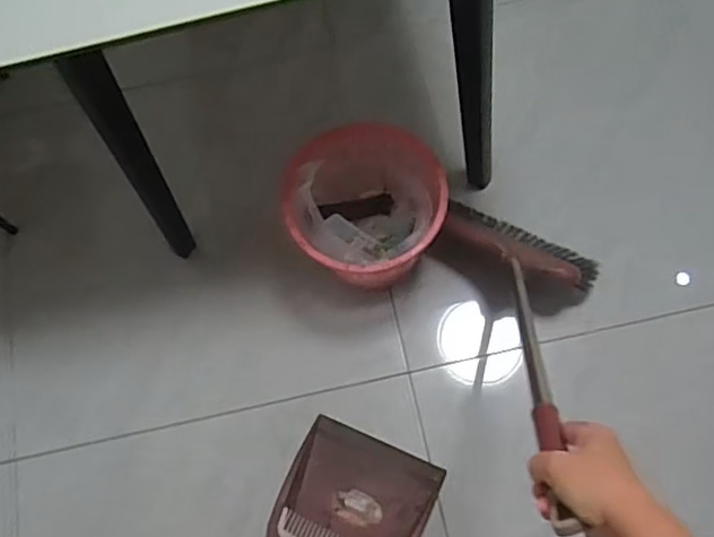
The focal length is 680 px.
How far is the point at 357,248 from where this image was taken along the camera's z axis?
132.5cm

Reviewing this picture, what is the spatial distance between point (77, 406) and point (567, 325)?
105.5cm

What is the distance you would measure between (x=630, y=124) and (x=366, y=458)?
0.967 meters

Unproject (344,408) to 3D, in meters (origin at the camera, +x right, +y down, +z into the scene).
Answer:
(-0.026, 0.283, 1.367)

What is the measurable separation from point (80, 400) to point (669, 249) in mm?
1345

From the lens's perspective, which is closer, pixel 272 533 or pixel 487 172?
pixel 272 533

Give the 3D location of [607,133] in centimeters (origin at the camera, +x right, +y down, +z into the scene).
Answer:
(58.2, -31.3, 157.2)

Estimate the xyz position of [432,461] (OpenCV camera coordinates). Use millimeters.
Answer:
(147, 378, 1324)

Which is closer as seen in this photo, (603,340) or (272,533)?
(272,533)

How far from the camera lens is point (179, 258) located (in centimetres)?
151.8

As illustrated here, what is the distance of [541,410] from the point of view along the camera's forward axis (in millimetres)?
624

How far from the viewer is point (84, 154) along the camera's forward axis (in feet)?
5.308

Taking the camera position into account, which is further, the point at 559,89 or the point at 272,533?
the point at 559,89

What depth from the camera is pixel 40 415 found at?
4.692ft

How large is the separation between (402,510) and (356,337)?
1.156 feet

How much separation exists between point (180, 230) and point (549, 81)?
2.997ft

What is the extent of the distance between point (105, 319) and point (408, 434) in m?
0.709

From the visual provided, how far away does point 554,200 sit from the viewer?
1.568 m

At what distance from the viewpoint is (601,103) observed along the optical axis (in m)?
1.586

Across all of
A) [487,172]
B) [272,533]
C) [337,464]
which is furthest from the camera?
[487,172]

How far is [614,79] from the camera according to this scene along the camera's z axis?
1.602 meters

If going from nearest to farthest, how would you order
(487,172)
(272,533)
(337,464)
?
(272,533)
(337,464)
(487,172)

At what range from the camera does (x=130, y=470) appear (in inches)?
54.97
